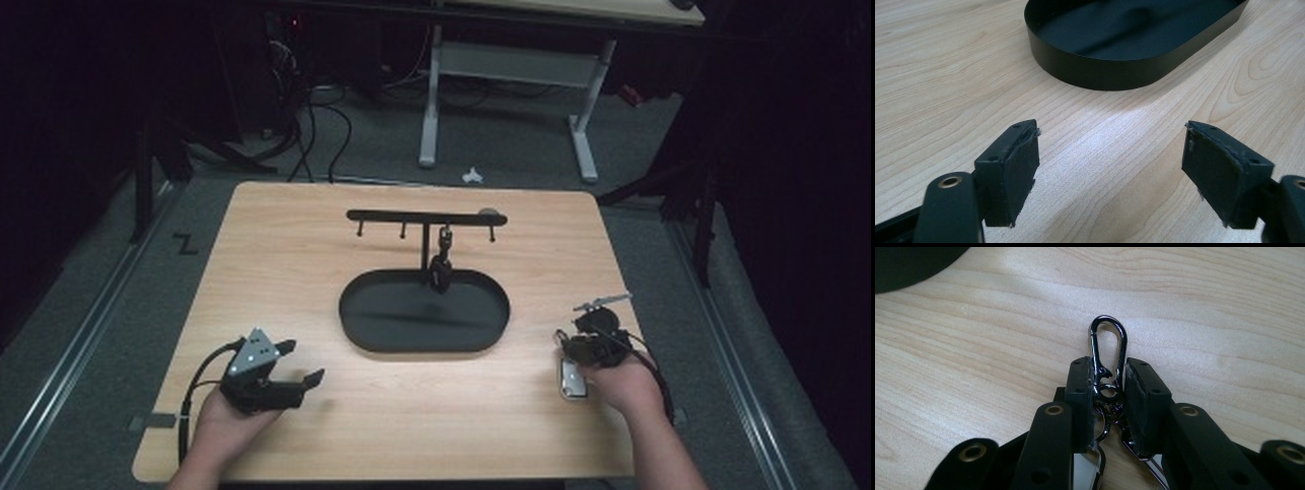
Could you figure out which of point (1059, 422) and point (992, 348) is farther away?
A. point (992, 348) B. point (1059, 422)
A

Could you figure out which of the metal clip at (1107, 356) and point (1048, 464) is farther away?
A. point (1048, 464) B. the metal clip at (1107, 356)
B

Could you figure out which of point (1086, 362) and point (950, 303) is farther away?
A. point (1086, 362) B. point (950, 303)
B

What's the distance from my viewpoint to point (943, 273)?
A. 2.8 inches B. 8.5 inches C. 1.6 inches D. 4.9 inches
D

Depth reading at point (938, 372)?
A. 7.4 inches B. 1.7 inches C. 2.8 inches D. 4.5 inches
D

How far would I have to move to get from point (938, 372) to the metal clip at (1107, 356) in a straight line?
A. 3.5 inches B. 1.7 inches
A

